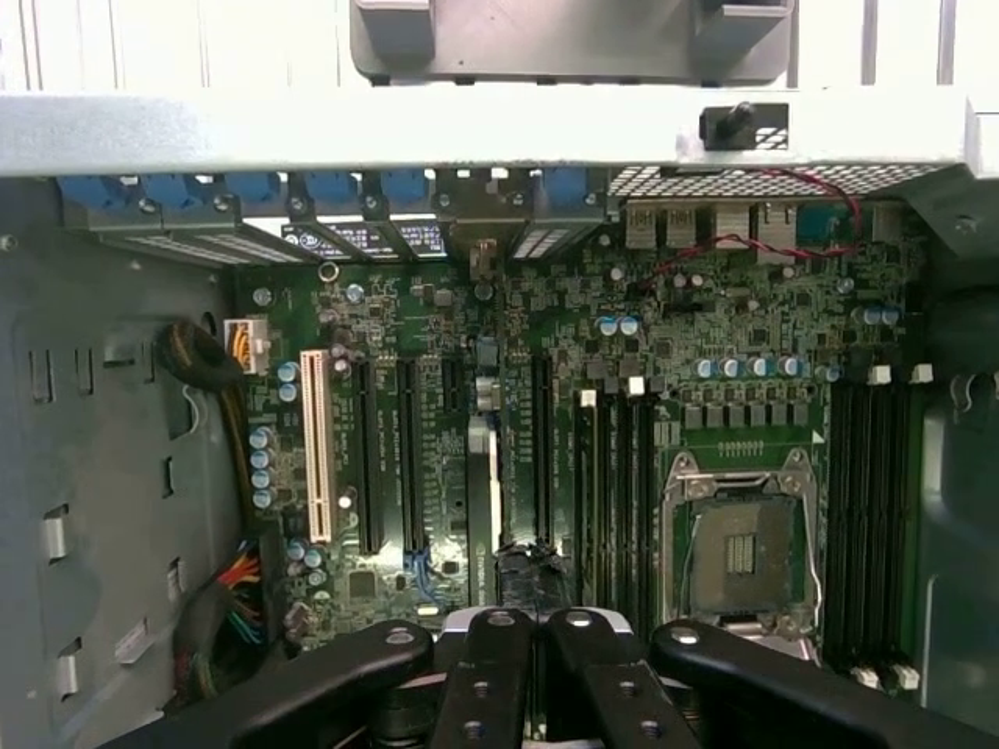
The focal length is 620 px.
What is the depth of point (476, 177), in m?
0.17
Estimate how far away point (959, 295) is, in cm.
27.0
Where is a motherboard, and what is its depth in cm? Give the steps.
Pixel: (615, 406)
Endpoints: (250, 413), (900, 437)
Size in the image = √((900 - 250)² + (437 - 413)²) = 650 px
Actual size ≈ 30.7 cm
Depth = focal length × actual size / size in the image = 620 × 30.7 / 650 = 29.3 cm
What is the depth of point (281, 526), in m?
0.28
